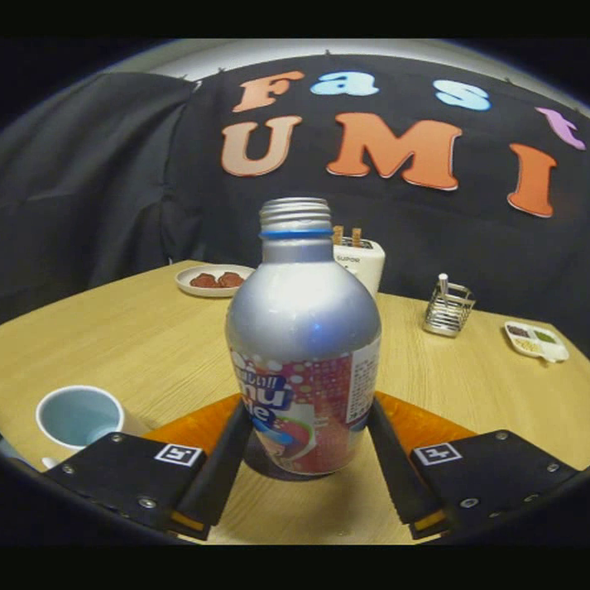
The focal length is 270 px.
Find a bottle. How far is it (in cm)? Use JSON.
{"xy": [304, 315], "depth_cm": 9.5}
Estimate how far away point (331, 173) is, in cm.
73.5
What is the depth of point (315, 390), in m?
0.100
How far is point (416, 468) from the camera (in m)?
0.066
